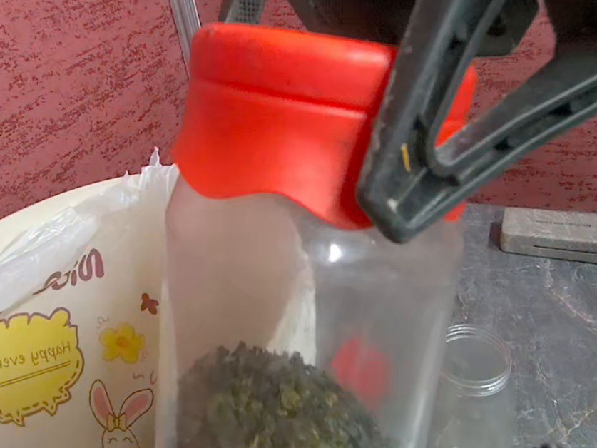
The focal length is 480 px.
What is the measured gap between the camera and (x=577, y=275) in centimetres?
64.7

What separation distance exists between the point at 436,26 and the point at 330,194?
0.031m

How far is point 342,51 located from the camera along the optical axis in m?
0.081

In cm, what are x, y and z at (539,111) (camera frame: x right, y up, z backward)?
(4.6, 2.0, -9.2)

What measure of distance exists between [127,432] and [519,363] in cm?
41.8

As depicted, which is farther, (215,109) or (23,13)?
(23,13)

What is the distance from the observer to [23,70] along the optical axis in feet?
1.940

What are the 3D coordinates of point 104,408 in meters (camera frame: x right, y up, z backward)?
(-0.158, -0.139, -0.396)

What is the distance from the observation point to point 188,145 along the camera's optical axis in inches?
3.75

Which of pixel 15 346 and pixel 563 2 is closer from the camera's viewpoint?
pixel 563 2

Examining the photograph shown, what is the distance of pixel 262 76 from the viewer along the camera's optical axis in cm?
8.4

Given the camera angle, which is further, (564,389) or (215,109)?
(564,389)

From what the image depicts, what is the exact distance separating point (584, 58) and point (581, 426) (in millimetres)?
492

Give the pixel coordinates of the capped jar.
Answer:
[242,279]

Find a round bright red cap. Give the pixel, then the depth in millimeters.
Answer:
[281,122], 85 millimeters

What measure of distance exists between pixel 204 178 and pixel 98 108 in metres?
0.698

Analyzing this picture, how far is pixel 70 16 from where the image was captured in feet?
2.126

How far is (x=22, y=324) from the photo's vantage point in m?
0.335

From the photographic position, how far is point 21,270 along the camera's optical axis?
32.1 cm
